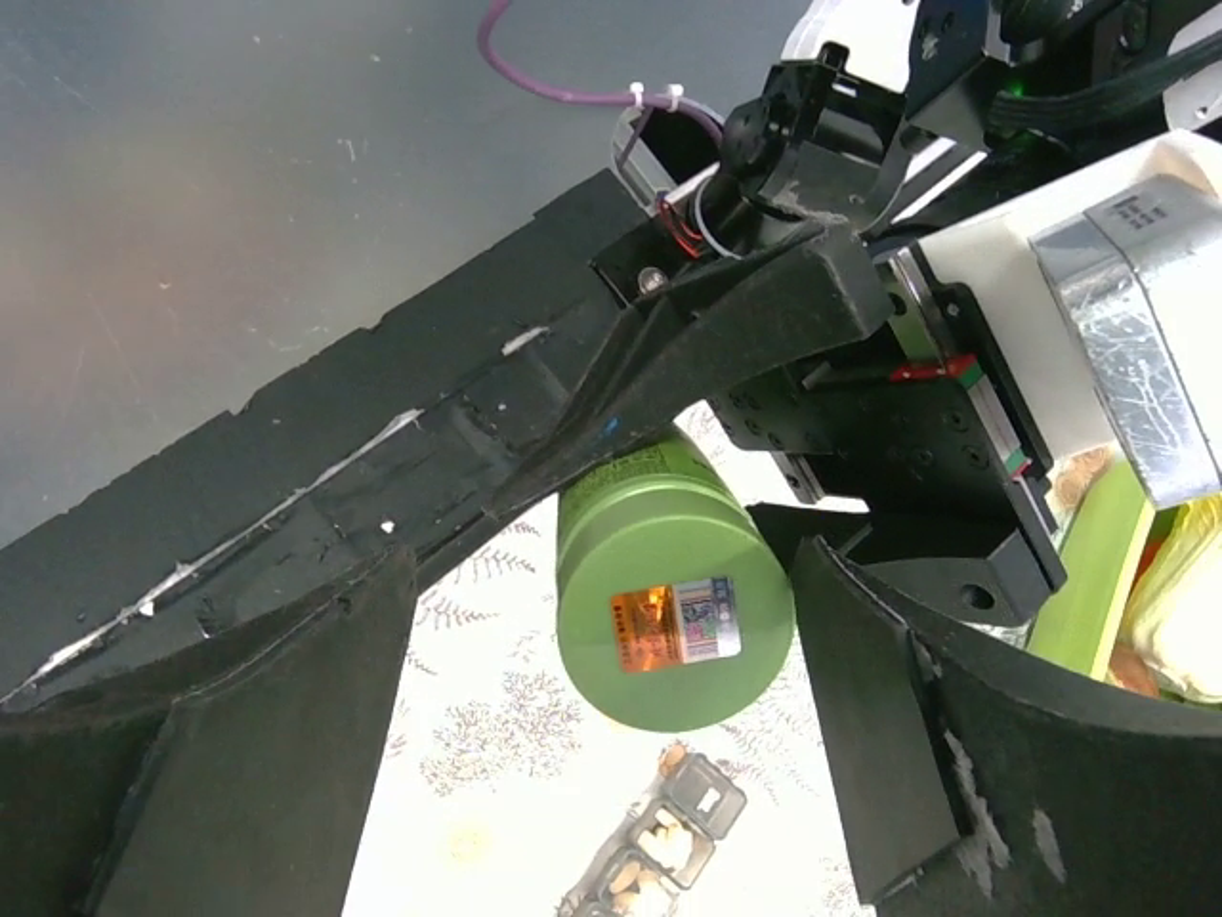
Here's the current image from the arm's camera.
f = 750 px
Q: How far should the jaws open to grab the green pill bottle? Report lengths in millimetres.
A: 47 mm
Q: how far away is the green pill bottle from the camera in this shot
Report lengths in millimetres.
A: 150 mm
